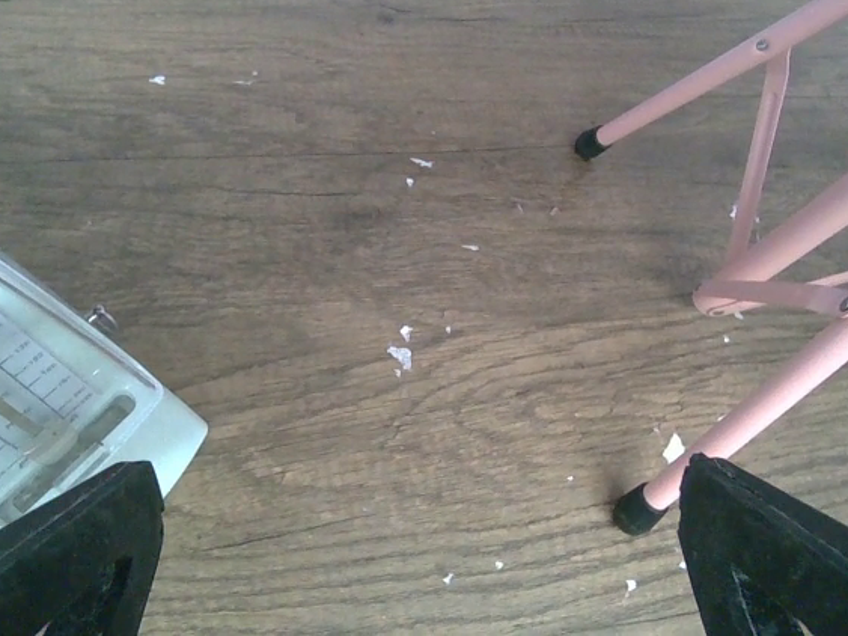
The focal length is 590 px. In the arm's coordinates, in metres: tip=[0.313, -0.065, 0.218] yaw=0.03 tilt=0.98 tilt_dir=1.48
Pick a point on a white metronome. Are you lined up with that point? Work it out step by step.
White metronome: pixel (38, 403)
Where the gripper would land if lowered vertically: (344, 579)
Gap right in the picture ≈ -0.109 m
Gap up in the picture ≈ 0.045 m
Picture right, in the arm's axes = (cos(yaw), sin(yaw)) = (cos(0.03), sin(0.03)) = (1.000, 0.030)
Picture up, in the arm's axes = (-sin(yaw), cos(yaw)) = (-0.030, 1.000)
Move = gap right × picture right + gap up × picture up = -0.109 × (1.000, 0.030) + 0.045 × (-0.030, 1.000) = (-0.110, 0.042) m
New position = tip + move = (0.313, -0.065) + (-0.110, 0.042) = (0.203, -0.023) m
Distance to move = √((-0.110)² + 0.042²) = 0.118 m
Lined up (within 0.02 m)? 0.118 ≥ 0.02, so no
